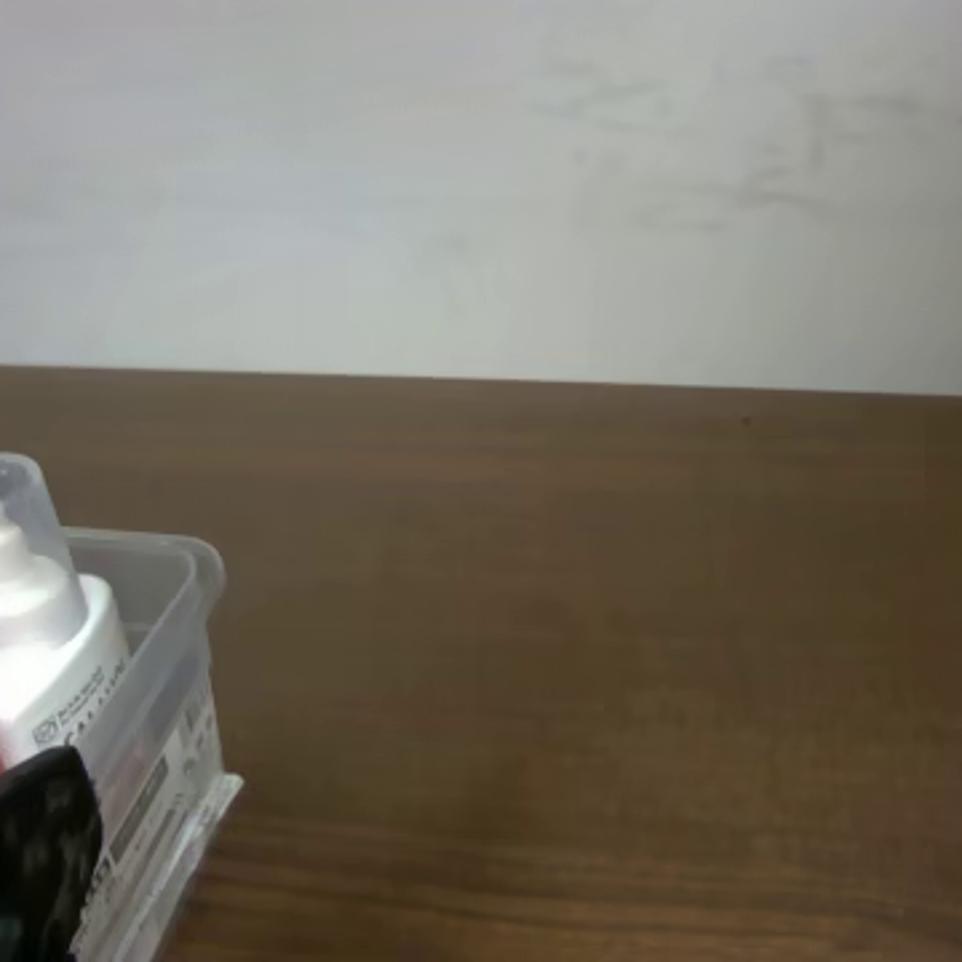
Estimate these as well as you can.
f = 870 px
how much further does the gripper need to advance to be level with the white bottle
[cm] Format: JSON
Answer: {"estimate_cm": 10.7}
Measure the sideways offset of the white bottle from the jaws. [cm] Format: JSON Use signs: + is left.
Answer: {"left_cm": 11.8}
